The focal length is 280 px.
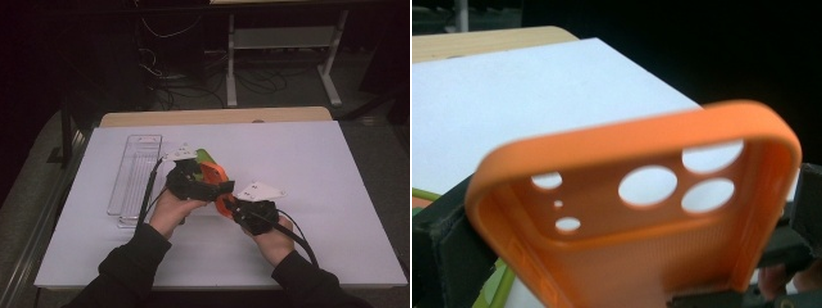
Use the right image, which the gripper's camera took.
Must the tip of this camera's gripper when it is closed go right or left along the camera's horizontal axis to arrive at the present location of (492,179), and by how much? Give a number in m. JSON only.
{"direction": "left", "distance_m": 0.040}

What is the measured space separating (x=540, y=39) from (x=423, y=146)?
328 millimetres

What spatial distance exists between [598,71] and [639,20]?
854 mm

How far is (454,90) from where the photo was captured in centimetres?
30.3

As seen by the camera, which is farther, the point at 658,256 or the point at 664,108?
the point at 664,108

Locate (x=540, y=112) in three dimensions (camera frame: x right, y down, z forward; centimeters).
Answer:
(-8.6, -4.7, 32.1)

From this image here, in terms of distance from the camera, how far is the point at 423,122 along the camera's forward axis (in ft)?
0.853

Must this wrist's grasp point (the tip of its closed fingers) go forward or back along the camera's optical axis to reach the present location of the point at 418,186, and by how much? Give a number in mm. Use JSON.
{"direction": "forward", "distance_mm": 102}

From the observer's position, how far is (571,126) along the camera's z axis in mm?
319

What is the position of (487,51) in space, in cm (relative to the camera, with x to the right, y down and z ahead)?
(-19.1, -15.0, 41.8)

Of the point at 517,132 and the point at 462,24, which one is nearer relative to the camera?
the point at 517,132

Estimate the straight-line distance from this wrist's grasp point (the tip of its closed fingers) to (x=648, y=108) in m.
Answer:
0.294

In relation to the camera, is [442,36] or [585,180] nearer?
[585,180]

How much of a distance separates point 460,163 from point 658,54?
0.995 metres

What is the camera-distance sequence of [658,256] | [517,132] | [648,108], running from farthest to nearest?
[648,108] > [517,132] > [658,256]

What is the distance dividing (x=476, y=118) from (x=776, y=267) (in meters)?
0.281

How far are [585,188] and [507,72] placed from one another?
13.29 inches

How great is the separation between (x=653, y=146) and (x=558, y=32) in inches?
21.83

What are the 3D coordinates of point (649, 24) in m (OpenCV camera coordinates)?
(0.133, -0.522, 1.119)

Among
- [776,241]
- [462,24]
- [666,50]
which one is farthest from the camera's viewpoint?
[462,24]

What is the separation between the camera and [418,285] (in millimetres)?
60

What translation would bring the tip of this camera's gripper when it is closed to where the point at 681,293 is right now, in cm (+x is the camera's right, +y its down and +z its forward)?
(1.3, 5.4, 0.9)

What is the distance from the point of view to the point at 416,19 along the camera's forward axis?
5.506 feet

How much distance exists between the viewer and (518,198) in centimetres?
6.8

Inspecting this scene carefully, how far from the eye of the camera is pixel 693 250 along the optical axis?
9.8cm

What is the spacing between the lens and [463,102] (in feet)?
0.964

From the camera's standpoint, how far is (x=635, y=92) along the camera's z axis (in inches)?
16.59
